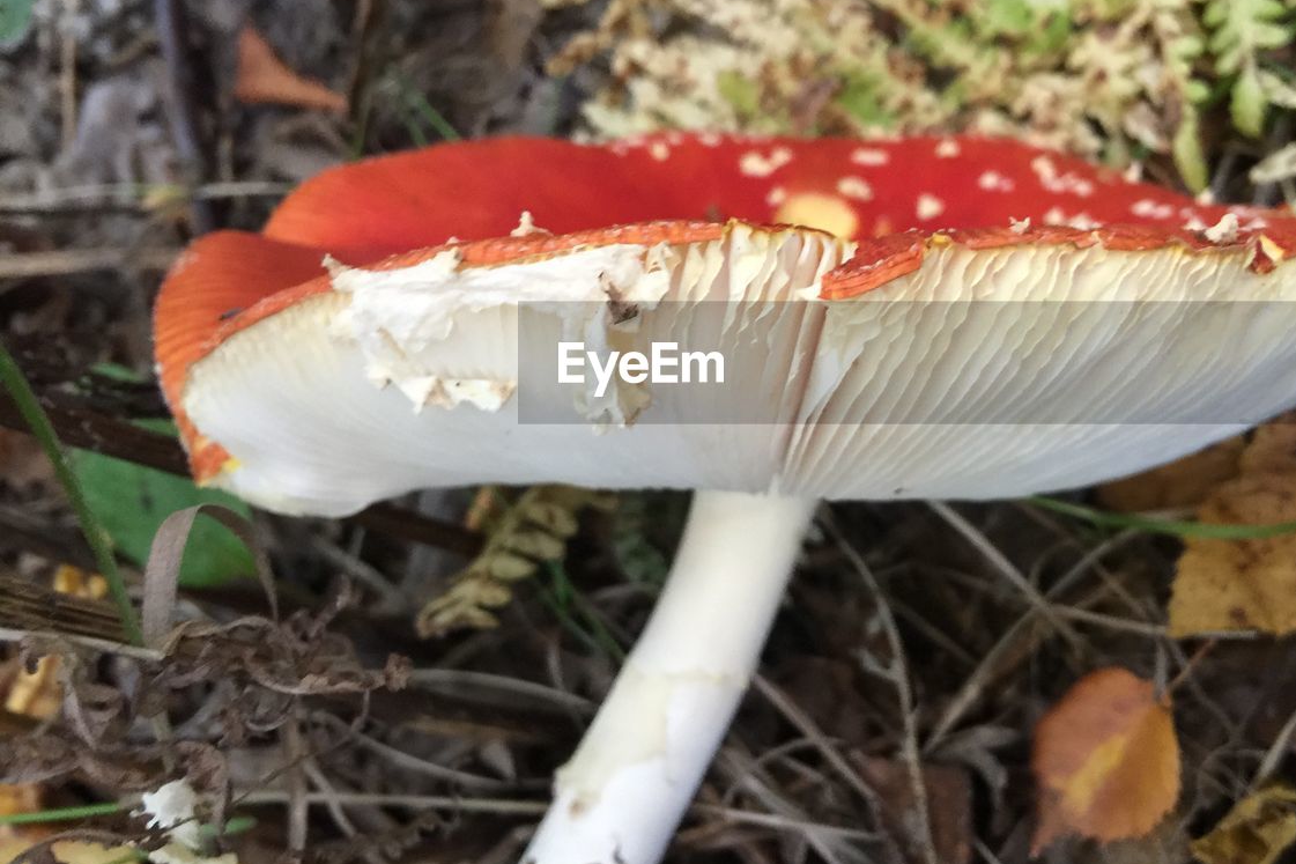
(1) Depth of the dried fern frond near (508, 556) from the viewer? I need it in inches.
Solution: 7.2 inches.
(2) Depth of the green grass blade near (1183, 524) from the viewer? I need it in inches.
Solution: 6.8 inches.
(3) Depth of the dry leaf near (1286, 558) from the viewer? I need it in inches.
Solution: 6.8 inches.
